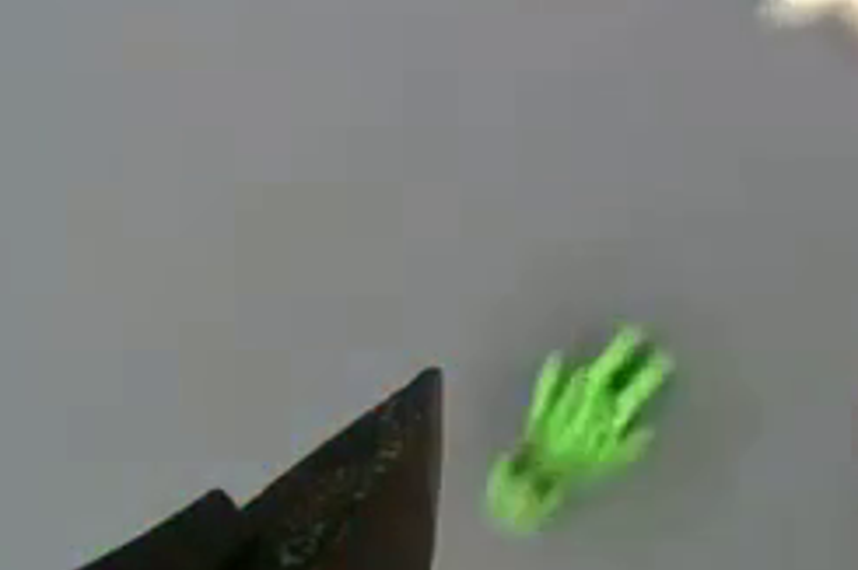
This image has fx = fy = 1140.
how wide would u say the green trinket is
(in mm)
18 millimeters.
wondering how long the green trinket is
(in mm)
35 millimeters.
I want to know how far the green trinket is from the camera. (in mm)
176 millimeters.
